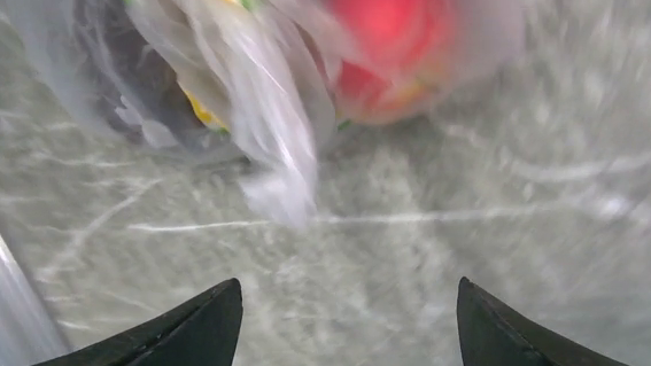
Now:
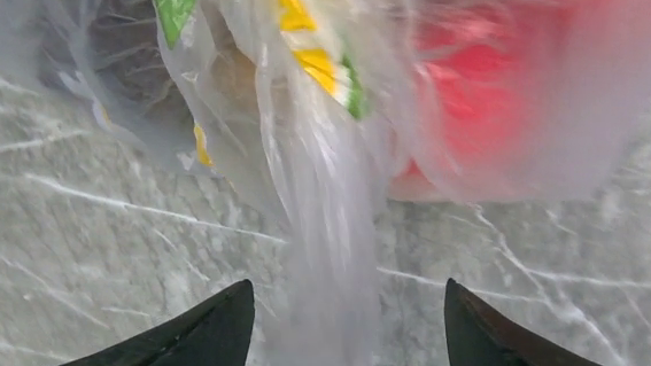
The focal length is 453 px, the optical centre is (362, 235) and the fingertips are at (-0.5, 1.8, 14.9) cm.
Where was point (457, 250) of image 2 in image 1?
[467, 179]
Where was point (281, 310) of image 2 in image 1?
[336, 283]
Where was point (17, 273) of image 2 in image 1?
[135, 308]
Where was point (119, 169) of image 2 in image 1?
[186, 200]
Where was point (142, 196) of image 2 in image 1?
[206, 216]
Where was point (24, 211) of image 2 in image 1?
[132, 256]
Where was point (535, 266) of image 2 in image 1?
[549, 168]
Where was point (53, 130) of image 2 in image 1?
[139, 186]
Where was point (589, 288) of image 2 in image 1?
[615, 175]
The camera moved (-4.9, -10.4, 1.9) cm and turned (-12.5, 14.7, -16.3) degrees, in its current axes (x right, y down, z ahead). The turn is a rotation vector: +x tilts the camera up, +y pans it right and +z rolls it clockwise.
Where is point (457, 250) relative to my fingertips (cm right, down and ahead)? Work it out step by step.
In image 1: (467, 179)
Lens distortion: small
Corrected for the turn = (467, 179) rotated by (12.5, -14.7, 16.3) degrees = (378, 95)
Disparity in y = 95 - 250 = -155 px
Pixels from centre = 95 - 235 = -140 px
Depth = (focal length * move down - pixels from centre * move ahead) / disparity = (453 * (-10.4) - (-140) * 1.9) / (-155) = (-4711.2 - (-266)) / (-155) = -4445.2 / (-155) = 28.7 cm
Right of the camera = (x - centre x) * depth / focal length = (457 - 362) * 28.7 / 453 = 6.0 cm
Down from the camera = (y - centre y) * depth / focal length = (250 - 235) * 28.7 / 453 = 1.0 cm
Offset = (right, down, depth) - fingertips = (6.0, 1.0, 28.7) - (-0.5, 1.8, 14.9) = (6.5, -0.8, 13.8) cm
Between the fingers? no
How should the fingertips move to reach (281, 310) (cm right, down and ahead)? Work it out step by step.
In image 1: (336, 283)
Lens distortion: small
Corrected for the turn = (336, 283) rotated by (12.5, -14.7, 16.3) degrees = (217, 157)
Disparity in y = 157 - 310 = -153 px
Pixels from centre = 157 - 235 = -78 px
Depth = (focal length * move down - pixels from centre * move ahead) / disparity = (453 * (-10.4) - (-78) * 1.9) / (-153) = (-4711.2 - (-148.2)) / (-153) = -4563 / (-153) = 29.8 cm
Right of the camera = (x - centre x) * depth / focal length = (281 - 362) * 29.8 / 453 = -5.3 cm
Down from the camera = (y - centre y) * depth / focal length = (310 - 235) * 29.8 / 453 = 4.9 cm
Offset = (right, down, depth) - fingertips = (-5.3, 4.9, 29.8) - (-0.5, 1.8, 14.9) = (-4.8, 3.1, 14.9) cm
Between the fingers? no
